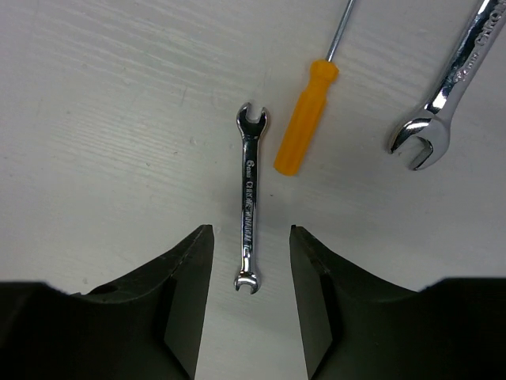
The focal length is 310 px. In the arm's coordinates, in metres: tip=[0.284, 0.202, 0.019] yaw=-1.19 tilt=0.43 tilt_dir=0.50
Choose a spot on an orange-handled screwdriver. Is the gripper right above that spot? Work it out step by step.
Orange-handled screwdriver: at (308, 111)
Where the gripper would land: (252, 219)
Gap right in the image: about 0.025 m
Gap up in the image: about 0.056 m
Image right, in the arm's axes = (cos(yaw), sin(yaw)) = (cos(-1.19), sin(-1.19)) = (0.372, -0.928)
Image up, in the arm's axes = (-sin(yaw), cos(yaw)) = (0.928, 0.372)
Move = gap right * image right + gap up * image up = 0.025 * (0.372, -0.928) + 0.056 * (0.928, 0.372) = (0.061, -0.002) m
Goal = tip + move = (0.284, 0.202) + (0.061, -0.002) = (0.345, 0.200) m
Distance to move = sqrt(0.061^2 + (-0.002)^2) = 0.061 m
Lined up (within 0.02 m)? 0.061 >= 0.02, so no
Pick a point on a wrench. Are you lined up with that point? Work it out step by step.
Wrench: at (251, 130)
Where the gripper would land: (252, 219)
Gap right in the image: about 0.000 m
Gap up in the image: about 0.046 m
Image right, in the arm's axes = (cos(yaw), sin(yaw)) = (cos(-1.19), sin(-1.19)) = (0.372, -0.928)
Image up, in the arm's axes = (-sin(yaw), cos(yaw)) = (0.928, 0.372)
Move = gap right * image right + gap up * image up = 0.000 * (0.372, -0.928) + 0.046 * (0.928, 0.372) = (0.043, 0.017) m
Goal = tip + move = (0.284, 0.202) + (0.043, 0.017) = (0.327, 0.219) m
Distance to move = sqrt(0.043^2 + 0.017^2) = 0.046 m
Lined up (within 0.02 m)? 0.046 >= 0.02, so no
